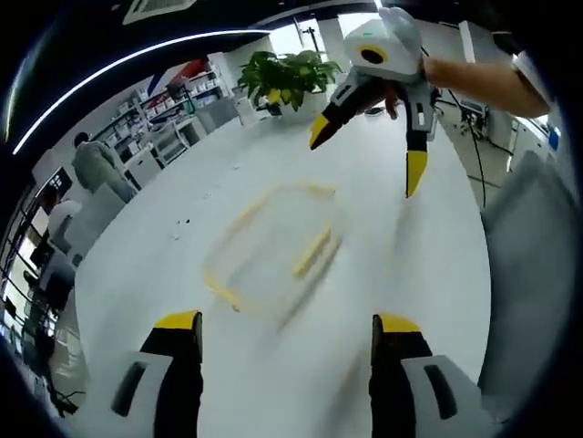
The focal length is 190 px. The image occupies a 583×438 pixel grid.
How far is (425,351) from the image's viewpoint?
0.185ft

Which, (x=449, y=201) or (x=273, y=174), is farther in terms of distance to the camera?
(x=273, y=174)

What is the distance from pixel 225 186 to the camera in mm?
471

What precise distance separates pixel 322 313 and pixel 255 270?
118mm

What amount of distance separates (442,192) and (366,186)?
161 mm

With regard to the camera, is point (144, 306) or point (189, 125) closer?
point (144, 306)

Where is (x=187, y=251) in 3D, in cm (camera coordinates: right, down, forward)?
(-20.1, 5.0, 34.3)

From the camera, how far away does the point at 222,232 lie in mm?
354

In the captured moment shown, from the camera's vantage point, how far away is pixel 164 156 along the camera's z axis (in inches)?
93.04

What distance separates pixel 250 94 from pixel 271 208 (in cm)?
53.8

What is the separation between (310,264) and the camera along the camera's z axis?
262 millimetres

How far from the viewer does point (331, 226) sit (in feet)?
0.982

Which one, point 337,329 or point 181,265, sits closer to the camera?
point 337,329

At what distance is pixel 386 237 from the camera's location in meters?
0.258

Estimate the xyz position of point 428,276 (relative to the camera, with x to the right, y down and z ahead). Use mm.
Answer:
(184, 67, 198)

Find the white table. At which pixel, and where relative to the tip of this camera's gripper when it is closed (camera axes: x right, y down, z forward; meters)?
[391,247], offset (0.148, -0.020, 0.121)

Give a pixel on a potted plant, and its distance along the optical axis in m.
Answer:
(288,78), 0.518 m

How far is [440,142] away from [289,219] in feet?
1.679

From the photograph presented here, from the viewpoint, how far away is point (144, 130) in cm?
360.3

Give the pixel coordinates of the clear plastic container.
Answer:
(273, 250)
